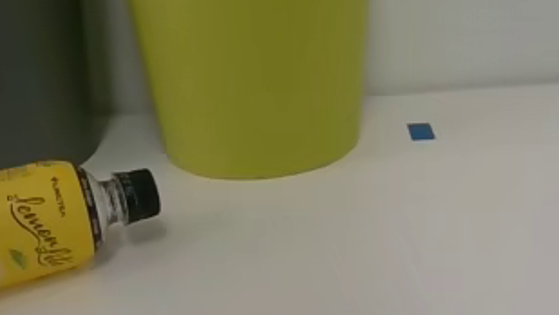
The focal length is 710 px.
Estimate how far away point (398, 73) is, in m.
0.674
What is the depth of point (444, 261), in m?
0.399
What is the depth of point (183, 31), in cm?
46.8
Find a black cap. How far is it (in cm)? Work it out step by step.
Pixel: (142, 198)
Opposite edges: (133, 171), (146, 218)
Size in the image = sqrt((146 - 133)^2 + (218 - 171)^2) = 49 px
Actual size ≈ 2.9 cm
Depth = focal length * actual size / size in the image = 710 * 2.9 / 49 = 42.0 cm
